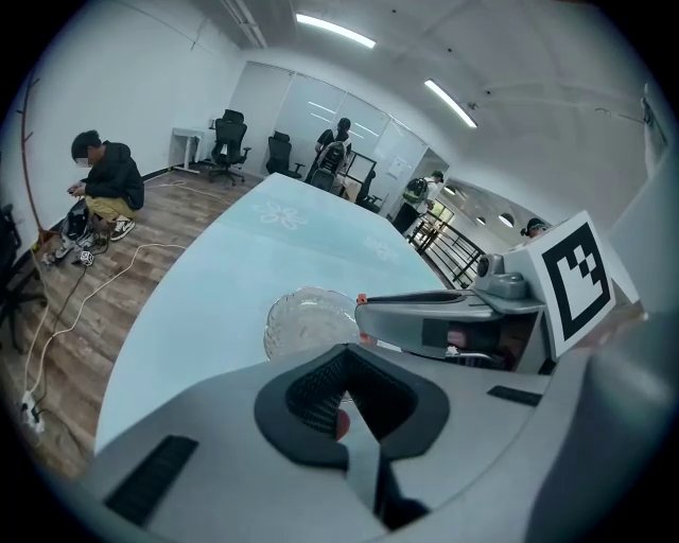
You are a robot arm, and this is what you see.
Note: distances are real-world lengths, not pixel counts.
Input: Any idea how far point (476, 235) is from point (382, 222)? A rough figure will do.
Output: About 4.1 m, straight-line.
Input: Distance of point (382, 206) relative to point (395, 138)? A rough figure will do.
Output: I'd say 1.7 m.
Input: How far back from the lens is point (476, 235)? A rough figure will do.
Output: 3.4 m.
